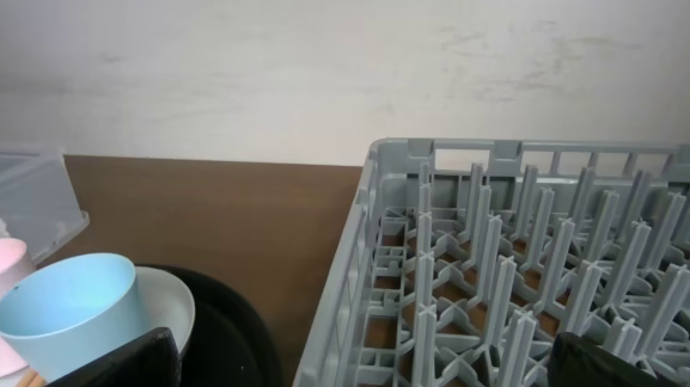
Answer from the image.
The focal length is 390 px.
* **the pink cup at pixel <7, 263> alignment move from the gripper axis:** 0.263 meters to the left and 0.084 meters down
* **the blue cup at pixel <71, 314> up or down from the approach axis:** down
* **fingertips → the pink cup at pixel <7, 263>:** 0.323 meters
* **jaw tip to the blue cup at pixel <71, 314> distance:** 0.266 meters
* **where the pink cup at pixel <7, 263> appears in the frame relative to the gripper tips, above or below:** above
